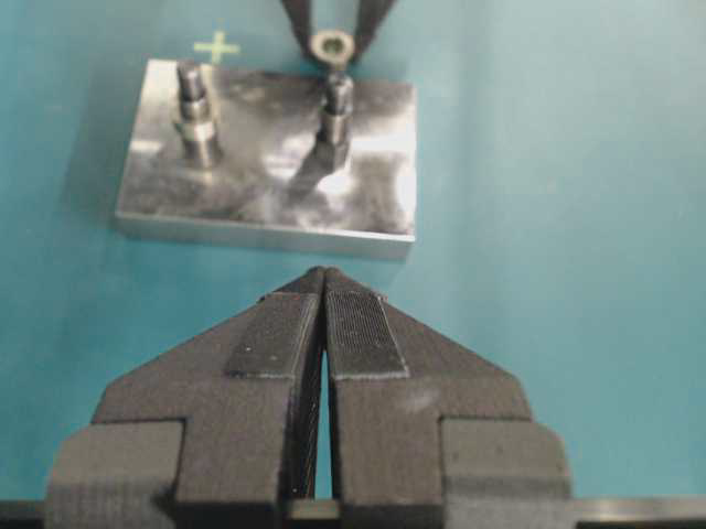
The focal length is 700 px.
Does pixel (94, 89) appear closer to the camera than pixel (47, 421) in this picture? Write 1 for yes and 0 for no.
0
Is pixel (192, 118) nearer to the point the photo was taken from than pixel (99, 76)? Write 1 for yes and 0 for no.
1
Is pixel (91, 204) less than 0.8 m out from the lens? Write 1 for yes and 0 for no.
1
